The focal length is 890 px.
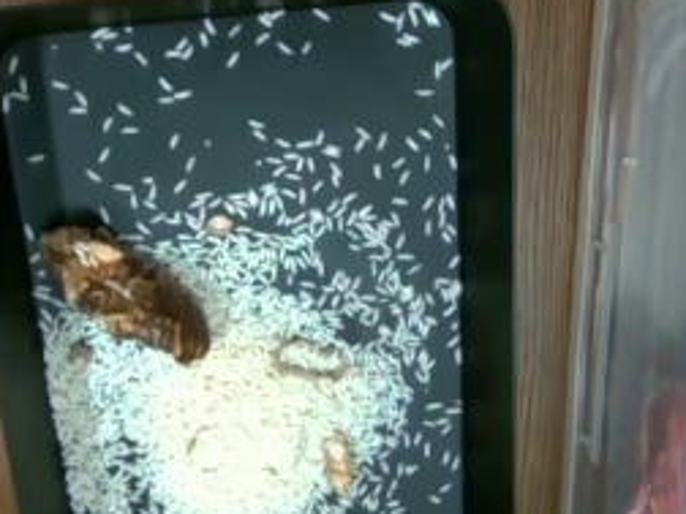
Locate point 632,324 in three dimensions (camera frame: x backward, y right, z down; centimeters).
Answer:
(-36.2, 11.4, 2.7)

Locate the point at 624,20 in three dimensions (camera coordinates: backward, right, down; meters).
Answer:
(-0.336, 0.102, -0.087)

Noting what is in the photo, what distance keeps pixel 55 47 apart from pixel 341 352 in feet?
0.522

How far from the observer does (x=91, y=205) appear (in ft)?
1.073

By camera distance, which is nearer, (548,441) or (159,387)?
(159,387)

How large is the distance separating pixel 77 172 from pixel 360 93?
0.357 ft

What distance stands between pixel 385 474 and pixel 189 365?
3.81 inches

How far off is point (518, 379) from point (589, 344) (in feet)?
0.104

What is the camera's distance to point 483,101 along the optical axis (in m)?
0.335

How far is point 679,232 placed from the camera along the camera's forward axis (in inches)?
13.22

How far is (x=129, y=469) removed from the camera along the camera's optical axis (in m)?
0.360

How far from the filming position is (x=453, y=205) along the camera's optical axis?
34.6cm

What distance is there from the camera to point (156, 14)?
31.1 centimetres

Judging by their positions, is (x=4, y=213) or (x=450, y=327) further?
(x=450, y=327)

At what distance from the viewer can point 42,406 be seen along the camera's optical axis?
0.347 m

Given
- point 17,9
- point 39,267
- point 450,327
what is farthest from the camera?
point 450,327

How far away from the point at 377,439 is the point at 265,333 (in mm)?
67

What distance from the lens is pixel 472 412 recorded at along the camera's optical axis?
0.372 metres

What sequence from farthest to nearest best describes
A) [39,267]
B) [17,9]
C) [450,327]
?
[450,327] > [39,267] > [17,9]

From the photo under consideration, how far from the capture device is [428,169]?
34.0 centimetres

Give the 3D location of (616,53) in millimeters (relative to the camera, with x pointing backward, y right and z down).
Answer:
(-339, 100, -75)

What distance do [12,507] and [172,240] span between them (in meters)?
0.138

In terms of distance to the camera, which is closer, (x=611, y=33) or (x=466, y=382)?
(x=611, y=33)
